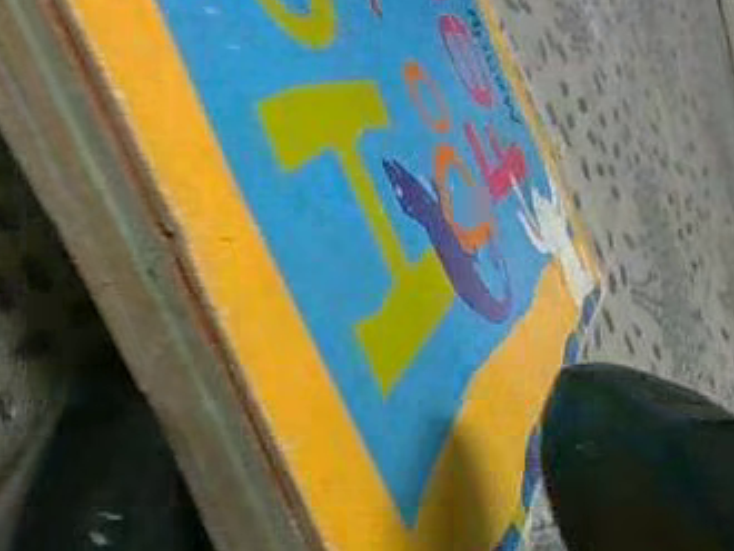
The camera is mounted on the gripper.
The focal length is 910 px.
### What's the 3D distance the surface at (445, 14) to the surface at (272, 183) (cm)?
About 11.2 centimeters.

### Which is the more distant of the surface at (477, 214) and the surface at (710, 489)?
The surface at (477, 214).

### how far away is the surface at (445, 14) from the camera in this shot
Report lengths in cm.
About 19.2 centimeters.

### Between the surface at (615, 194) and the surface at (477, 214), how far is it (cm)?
About 17.5 centimeters.

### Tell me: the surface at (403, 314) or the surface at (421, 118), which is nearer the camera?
The surface at (403, 314).

